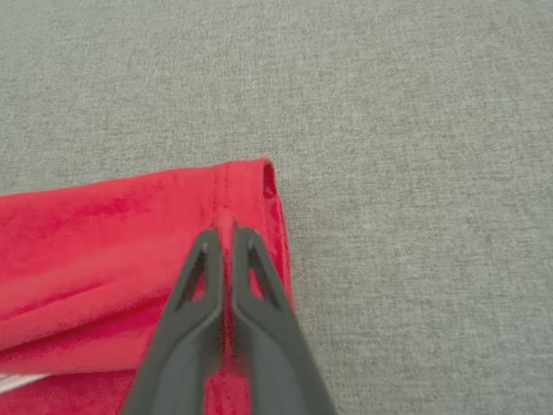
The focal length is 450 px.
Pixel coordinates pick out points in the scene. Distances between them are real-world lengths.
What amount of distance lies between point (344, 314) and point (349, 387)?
23mm

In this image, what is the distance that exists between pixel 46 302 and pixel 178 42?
0.151 meters

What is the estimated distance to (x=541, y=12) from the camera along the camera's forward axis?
0.222 metres

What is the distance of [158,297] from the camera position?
5.10 inches

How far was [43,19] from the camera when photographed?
25.6 cm

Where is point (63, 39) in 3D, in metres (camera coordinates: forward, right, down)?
(0.240, -0.120, -0.095)

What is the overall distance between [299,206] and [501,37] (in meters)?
0.125

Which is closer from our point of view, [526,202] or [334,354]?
[334,354]

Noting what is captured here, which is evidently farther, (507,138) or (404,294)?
(507,138)

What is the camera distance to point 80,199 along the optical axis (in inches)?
6.03

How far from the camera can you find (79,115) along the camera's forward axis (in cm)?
20.5

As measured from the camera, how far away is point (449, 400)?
140 mm

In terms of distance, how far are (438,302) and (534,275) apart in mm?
33

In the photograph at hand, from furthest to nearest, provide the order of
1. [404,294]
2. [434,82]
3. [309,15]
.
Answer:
[309,15], [434,82], [404,294]

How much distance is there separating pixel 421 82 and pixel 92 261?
0.153m

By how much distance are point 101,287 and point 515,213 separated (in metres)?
0.142

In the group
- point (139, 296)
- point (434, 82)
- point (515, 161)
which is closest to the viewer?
point (139, 296)

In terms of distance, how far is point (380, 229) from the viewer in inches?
6.62

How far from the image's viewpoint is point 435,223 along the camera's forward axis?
6.64 inches

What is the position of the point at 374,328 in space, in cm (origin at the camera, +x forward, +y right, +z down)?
(15.1, 3.1, 3.9)

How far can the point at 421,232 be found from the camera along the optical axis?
0.167 metres

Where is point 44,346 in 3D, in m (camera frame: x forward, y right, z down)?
(0.133, -0.072, 0.044)

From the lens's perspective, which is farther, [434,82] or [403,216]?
[434,82]
